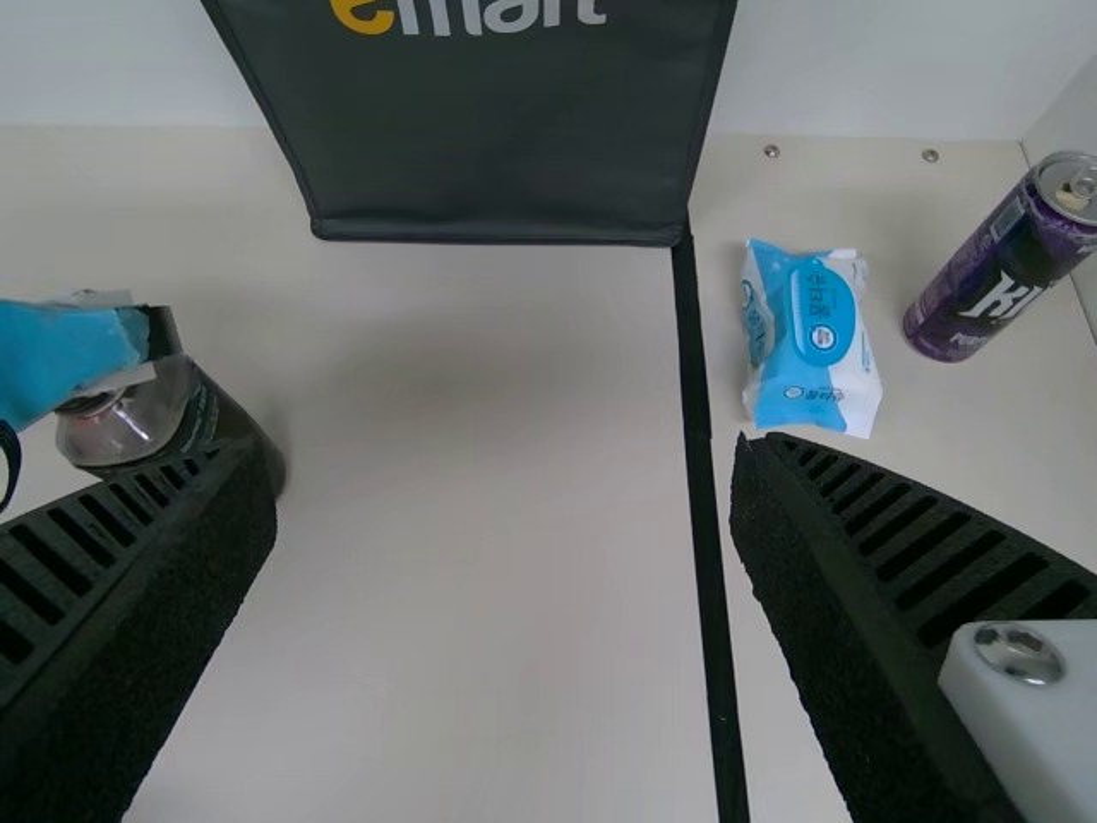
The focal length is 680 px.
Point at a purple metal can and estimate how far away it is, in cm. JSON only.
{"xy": [1037, 235], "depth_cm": 37.9}
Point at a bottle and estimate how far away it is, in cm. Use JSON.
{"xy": [168, 415], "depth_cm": 32.0}
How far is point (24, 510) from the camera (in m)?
0.44
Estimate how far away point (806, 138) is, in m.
0.59
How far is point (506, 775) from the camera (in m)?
0.38
